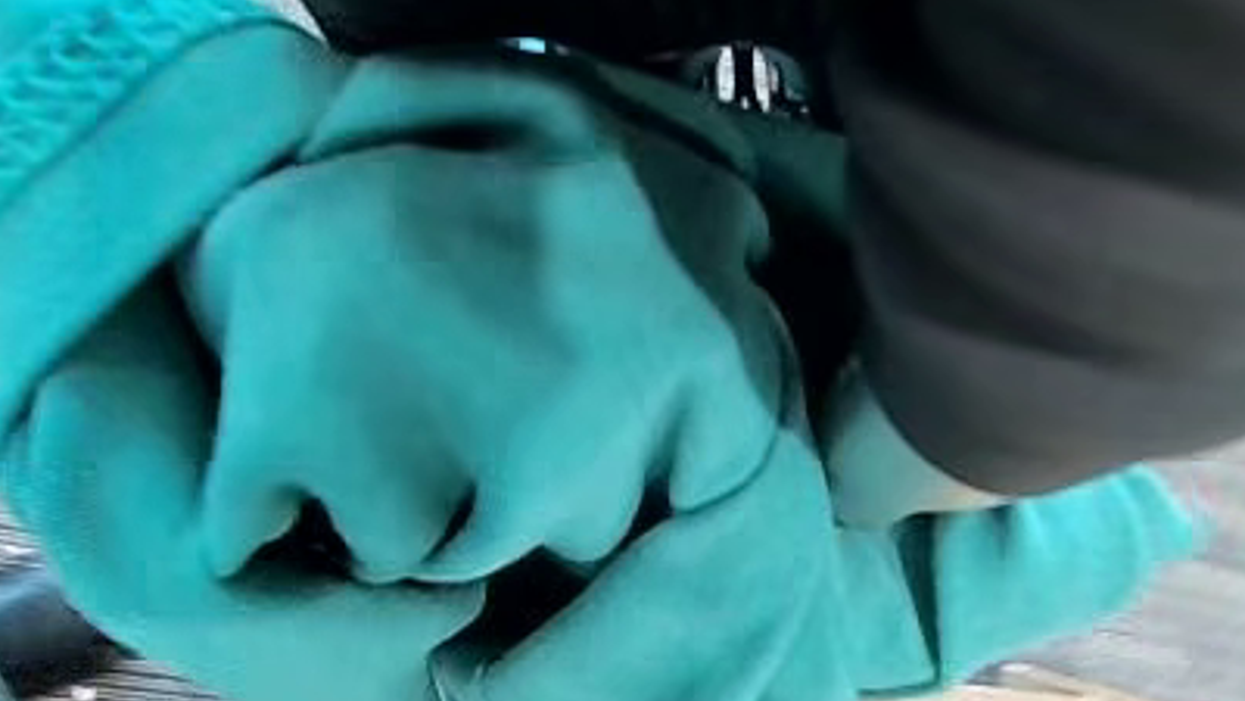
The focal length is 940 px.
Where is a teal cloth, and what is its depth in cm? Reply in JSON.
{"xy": [399, 487], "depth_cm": 7.1}
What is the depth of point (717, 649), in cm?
8.8
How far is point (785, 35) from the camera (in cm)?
8.9
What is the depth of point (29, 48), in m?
0.077
